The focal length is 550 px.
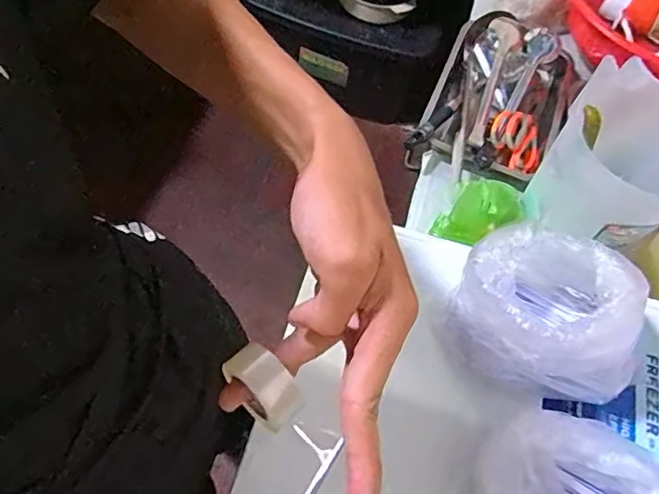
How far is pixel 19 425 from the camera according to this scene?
375 millimetres

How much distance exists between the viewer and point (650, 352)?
1.940ft

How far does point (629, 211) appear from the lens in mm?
610

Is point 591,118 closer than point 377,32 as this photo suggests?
Yes

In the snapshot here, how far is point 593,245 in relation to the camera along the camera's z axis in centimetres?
52.9

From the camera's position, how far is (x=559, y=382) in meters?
0.535

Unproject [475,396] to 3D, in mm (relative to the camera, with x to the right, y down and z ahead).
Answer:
(143, 145, 545)

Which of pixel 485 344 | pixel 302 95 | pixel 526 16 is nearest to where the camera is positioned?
pixel 302 95

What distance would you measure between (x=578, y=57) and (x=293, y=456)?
83.6 centimetres

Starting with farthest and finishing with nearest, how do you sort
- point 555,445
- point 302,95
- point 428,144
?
1. point 428,144
2. point 555,445
3. point 302,95

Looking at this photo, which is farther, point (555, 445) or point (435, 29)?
point (435, 29)

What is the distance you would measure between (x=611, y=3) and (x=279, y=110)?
3.292 feet

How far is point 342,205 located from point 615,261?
0.369 meters

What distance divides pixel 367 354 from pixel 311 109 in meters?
0.128

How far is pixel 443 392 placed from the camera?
560 mm

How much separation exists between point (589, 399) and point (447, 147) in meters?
0.442

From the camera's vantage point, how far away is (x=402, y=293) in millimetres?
264

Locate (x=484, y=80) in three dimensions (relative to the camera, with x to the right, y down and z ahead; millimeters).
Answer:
(269, -290, 931)

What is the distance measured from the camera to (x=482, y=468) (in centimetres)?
48.9

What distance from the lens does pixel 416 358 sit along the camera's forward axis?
22.78 inches

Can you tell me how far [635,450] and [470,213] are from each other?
0.289 meters

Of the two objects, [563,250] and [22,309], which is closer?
[22,309]

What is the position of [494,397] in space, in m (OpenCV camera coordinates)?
(0.159, 0.143, 0.534)
